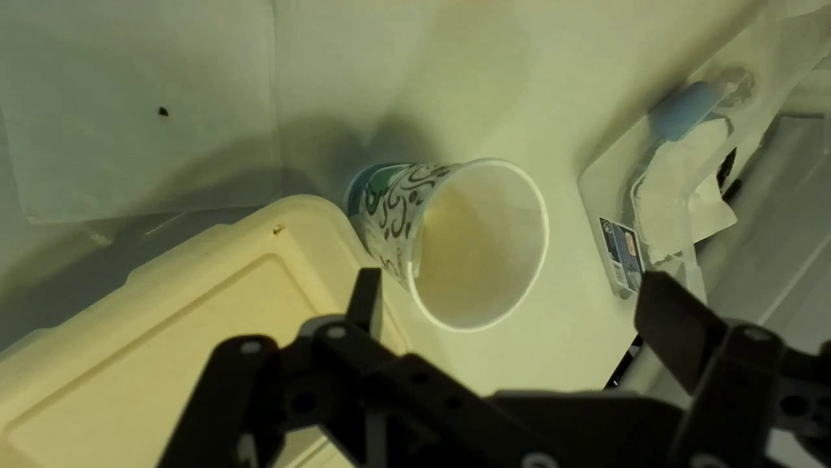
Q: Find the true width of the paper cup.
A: 9.9 centimeters
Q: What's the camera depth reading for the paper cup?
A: 30.9 centimeters
